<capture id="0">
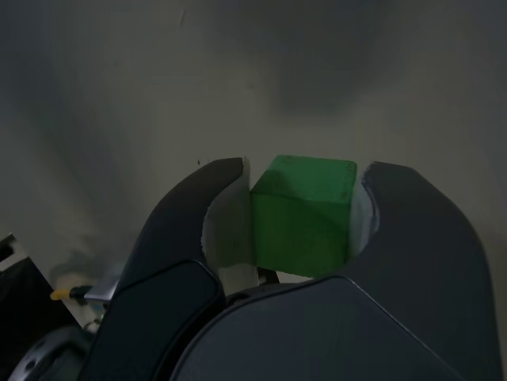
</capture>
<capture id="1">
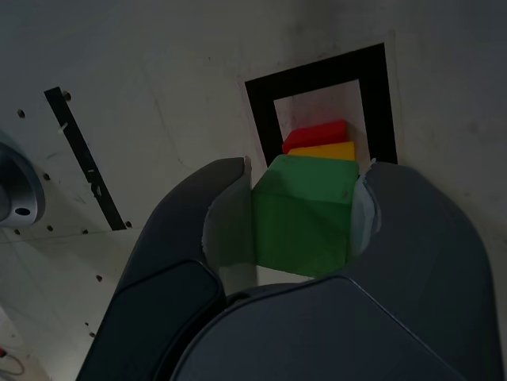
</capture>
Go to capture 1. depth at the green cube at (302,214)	103 millimetres
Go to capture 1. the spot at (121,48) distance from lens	246 millimetres
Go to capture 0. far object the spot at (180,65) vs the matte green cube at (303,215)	the spot at (180,65)
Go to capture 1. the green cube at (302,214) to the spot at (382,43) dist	155 millimetres
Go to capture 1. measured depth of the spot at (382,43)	197 millimetres
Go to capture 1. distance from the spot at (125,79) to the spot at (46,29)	80 millimetres
